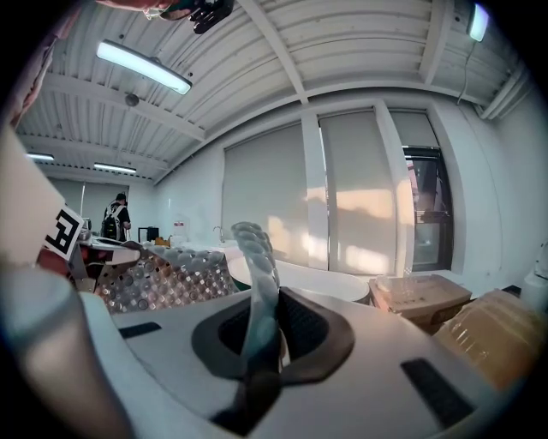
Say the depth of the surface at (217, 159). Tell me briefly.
In camera coordinates, the surface at (217, 159) has a depth of 209.3 centimeters.
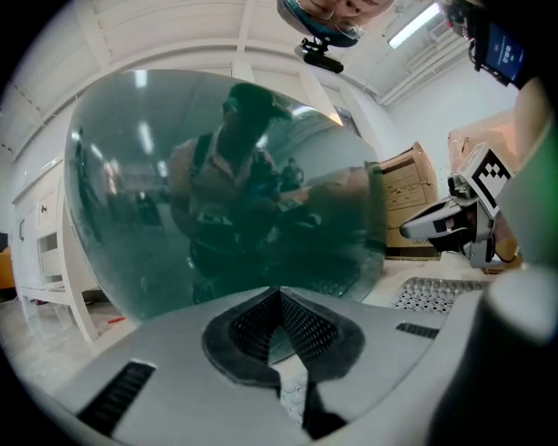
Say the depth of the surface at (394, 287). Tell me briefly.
In camera coordinates, the surface at (394, 287) has a depth of 38.3 centimeters.
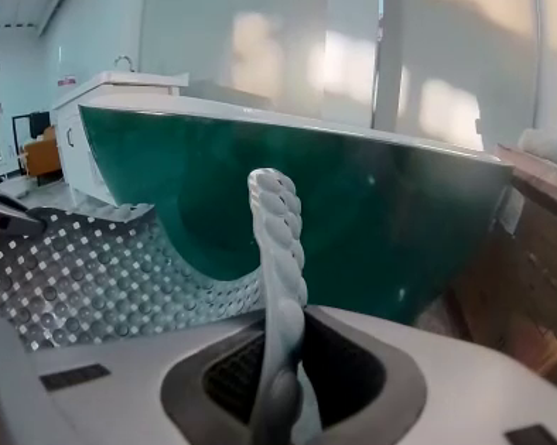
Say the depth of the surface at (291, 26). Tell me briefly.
In camera coordinates, the surface at (291, 26) has a depth of 78.7 centimeters.
